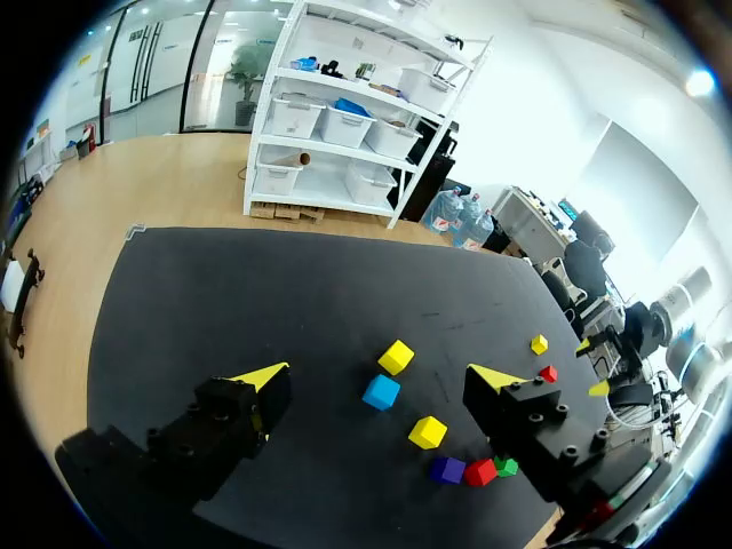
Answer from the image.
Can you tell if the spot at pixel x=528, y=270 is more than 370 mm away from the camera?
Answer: yep
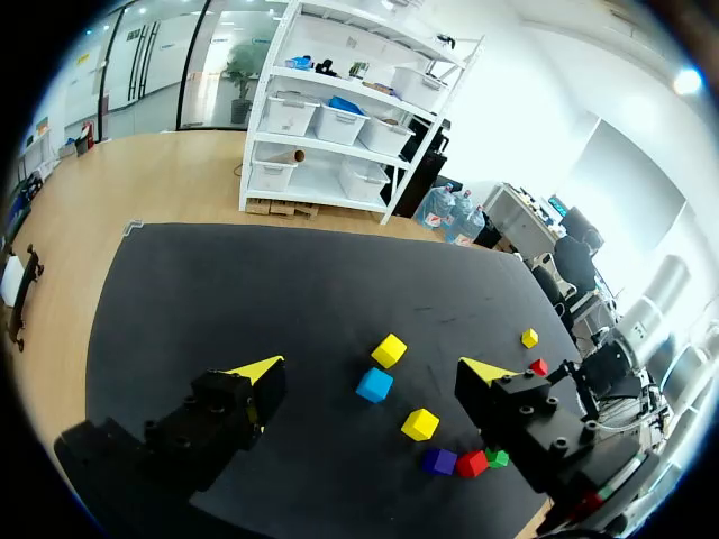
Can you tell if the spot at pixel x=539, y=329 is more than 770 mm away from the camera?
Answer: nope
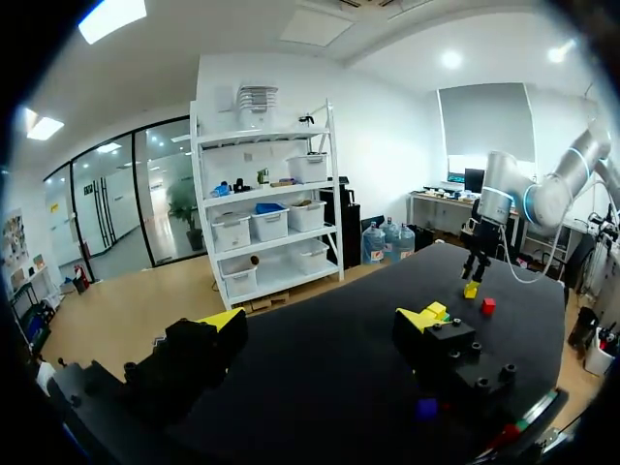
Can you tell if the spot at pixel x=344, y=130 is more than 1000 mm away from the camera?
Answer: yep
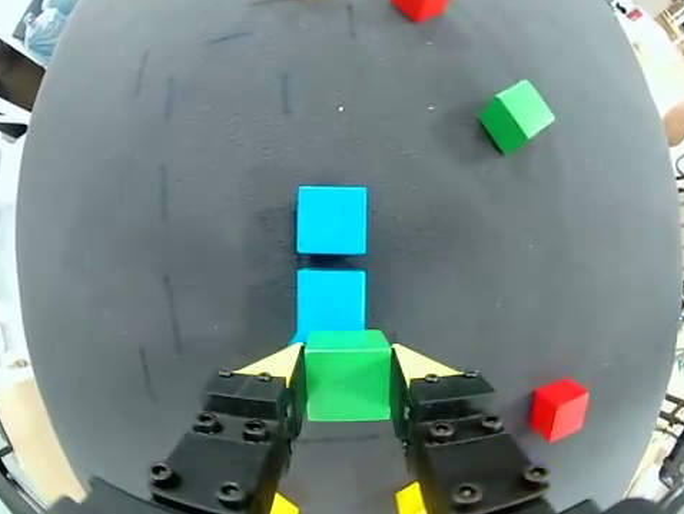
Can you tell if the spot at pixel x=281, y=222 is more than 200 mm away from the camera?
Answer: nope
